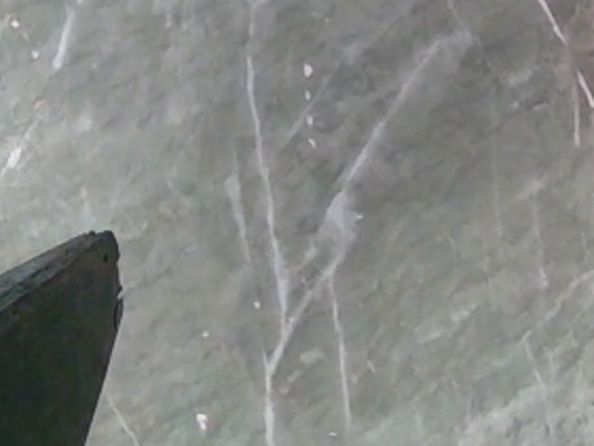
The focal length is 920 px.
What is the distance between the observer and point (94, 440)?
37.0 cm

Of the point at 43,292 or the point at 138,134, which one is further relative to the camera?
the point at 138,134

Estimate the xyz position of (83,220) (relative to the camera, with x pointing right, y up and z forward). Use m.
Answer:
(-0.083, 0.002, 0.378)

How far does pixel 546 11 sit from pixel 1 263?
242 mm

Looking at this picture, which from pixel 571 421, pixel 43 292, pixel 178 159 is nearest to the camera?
pixel 43 292

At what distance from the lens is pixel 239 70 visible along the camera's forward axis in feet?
1.235

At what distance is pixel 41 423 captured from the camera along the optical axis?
0.127 metres

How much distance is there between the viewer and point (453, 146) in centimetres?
36.4

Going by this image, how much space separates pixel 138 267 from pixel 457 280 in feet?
0.414

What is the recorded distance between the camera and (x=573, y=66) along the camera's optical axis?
36.2cm

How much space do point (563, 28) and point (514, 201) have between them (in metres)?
0.076

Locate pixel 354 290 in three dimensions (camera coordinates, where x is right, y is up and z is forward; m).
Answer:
(0.024, -0.026, 0.364)

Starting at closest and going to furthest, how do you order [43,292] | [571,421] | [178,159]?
[43,292] < [571,421] < [178,159]

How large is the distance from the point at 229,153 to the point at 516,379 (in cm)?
14.5

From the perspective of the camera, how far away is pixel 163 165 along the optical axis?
1.235 feet

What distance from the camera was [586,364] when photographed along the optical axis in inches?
13.84

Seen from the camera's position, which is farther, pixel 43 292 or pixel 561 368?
pixel 561 368

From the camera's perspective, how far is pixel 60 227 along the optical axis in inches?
14.91

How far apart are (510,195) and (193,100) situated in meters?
0.134

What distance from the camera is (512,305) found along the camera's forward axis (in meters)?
0.357

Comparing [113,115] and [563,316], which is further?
[113,115]

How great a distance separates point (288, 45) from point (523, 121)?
10.1 cm

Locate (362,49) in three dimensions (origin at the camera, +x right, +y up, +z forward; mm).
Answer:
(28, 71, 372)
